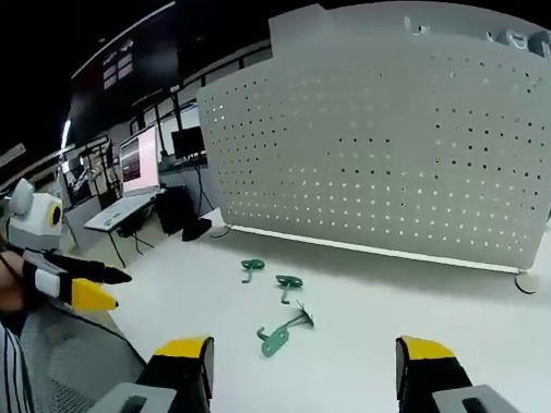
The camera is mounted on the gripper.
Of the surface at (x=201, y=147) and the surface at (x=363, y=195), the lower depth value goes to the surface at (x=363, y=195).
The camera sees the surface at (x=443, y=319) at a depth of 0.213 m.
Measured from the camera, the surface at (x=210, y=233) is 0.610 m away.
